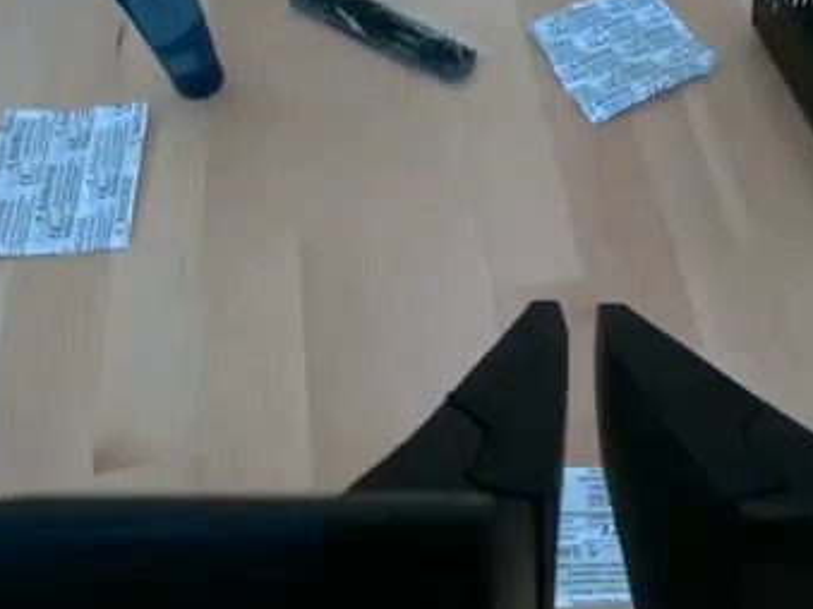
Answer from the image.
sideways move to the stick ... left: 8.7 centimetres
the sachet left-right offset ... right: 5.7 centimetres
